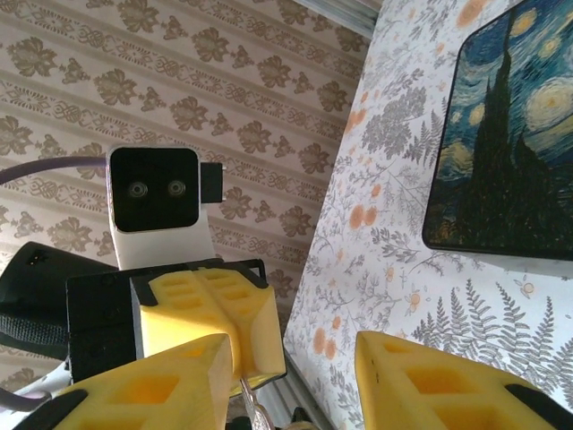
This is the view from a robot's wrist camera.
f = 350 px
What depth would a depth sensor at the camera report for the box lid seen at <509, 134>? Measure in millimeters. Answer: 217 millimeters from the camera.
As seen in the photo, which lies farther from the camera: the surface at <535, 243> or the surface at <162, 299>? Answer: The farther one is the surface at <535, 243>.
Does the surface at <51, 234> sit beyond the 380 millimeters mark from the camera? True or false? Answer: True.
